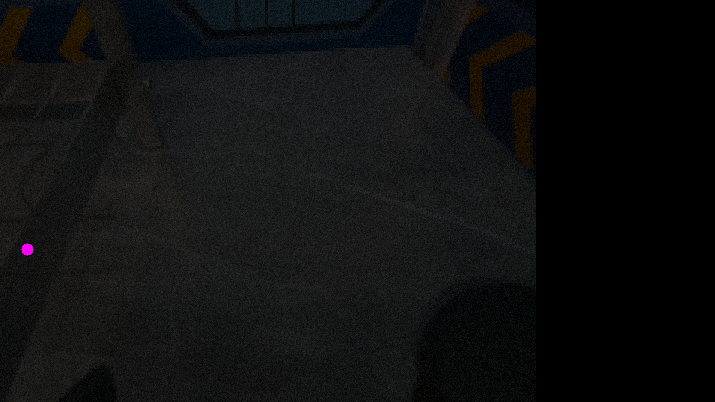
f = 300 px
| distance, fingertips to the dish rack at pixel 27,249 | 12.1 cm |
